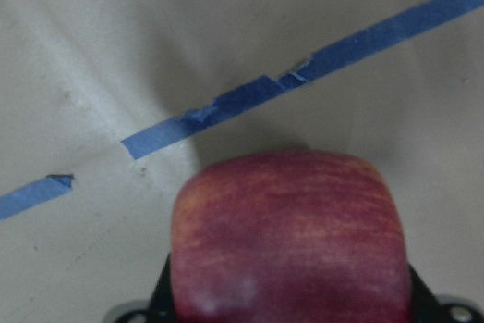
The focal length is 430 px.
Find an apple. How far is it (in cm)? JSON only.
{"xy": [289, 245], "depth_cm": 12.5}
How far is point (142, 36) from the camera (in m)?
0.135
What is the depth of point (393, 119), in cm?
15.6
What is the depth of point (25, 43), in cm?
13.5
